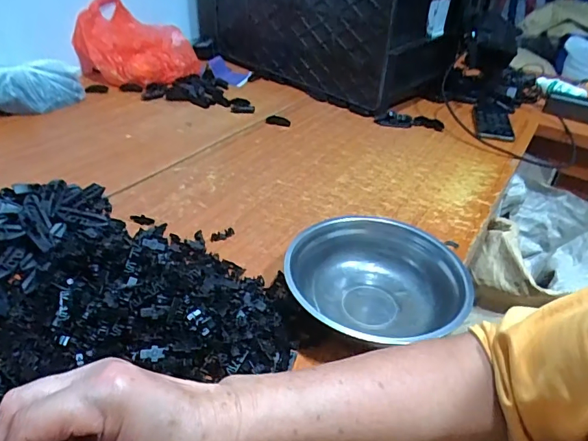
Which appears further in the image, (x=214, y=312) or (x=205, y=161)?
(x=205, y=161)

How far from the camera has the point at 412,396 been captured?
30.8 cm

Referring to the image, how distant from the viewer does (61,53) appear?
3.655 ft

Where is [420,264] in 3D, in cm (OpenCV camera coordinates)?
(15.4, 5.3, 54.9)

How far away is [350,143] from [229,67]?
0.590 m

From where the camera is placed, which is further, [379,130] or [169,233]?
[379,130]

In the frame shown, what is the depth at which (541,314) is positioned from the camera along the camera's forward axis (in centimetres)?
30.4

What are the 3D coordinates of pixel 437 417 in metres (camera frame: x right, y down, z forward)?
(0.097, 0.134, 0.308)

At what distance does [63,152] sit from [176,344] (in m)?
0.555

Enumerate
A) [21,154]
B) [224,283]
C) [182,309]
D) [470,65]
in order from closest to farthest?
[182,309], [224,283], [21,154], [470,65]

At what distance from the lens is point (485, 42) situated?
119.1cm

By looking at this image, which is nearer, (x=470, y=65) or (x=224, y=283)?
(x=224, y=283)

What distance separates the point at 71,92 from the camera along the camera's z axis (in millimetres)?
1001

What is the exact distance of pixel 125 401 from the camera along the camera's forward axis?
0.770 ft

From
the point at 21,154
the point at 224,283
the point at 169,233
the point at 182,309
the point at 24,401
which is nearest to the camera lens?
the point at 24,401

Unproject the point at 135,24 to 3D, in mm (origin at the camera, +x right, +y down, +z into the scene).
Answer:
(-444, -549, 1243)

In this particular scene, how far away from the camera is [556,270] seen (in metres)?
0.837

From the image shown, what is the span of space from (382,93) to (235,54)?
504 millimetres

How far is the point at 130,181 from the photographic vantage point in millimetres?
743

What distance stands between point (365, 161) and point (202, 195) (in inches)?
12.85

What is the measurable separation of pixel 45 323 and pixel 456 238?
0.548 m

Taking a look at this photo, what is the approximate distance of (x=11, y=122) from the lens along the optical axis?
0.886m

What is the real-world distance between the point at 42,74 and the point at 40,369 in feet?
2.527
